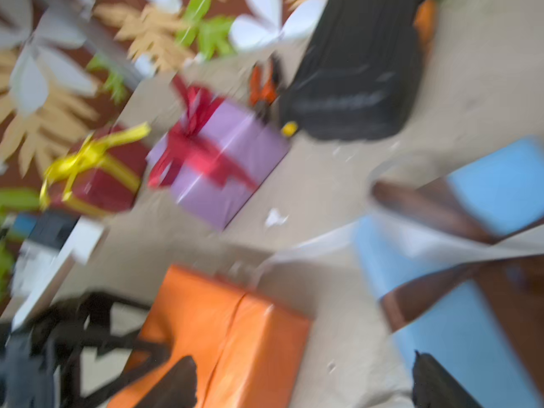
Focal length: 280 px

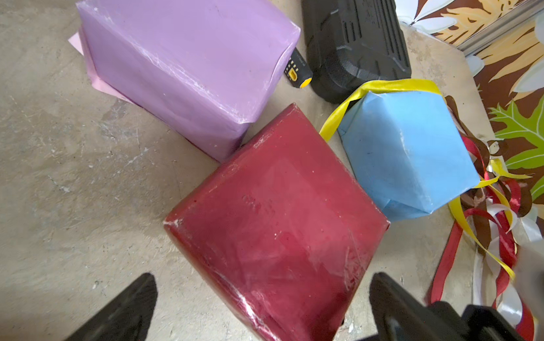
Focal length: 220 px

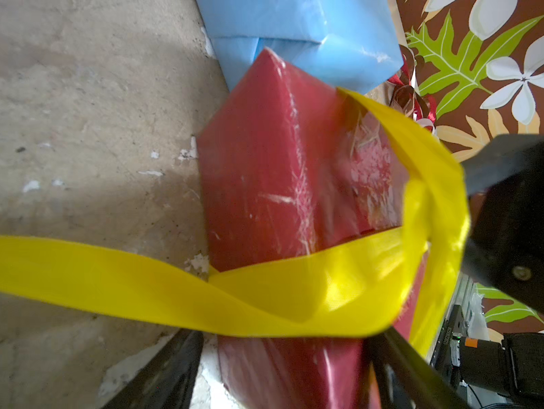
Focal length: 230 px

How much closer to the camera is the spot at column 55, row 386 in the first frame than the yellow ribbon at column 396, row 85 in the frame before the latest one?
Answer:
66 millimetres
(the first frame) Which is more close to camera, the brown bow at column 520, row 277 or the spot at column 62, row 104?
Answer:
The brown bow at column 520, row 277
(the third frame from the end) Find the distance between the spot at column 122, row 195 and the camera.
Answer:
521 millimetres
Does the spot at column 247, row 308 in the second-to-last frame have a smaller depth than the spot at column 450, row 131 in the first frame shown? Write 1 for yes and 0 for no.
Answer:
1
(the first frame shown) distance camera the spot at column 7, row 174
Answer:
657 millimetres
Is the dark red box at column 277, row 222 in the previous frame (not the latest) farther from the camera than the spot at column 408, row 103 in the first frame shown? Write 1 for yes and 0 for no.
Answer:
0
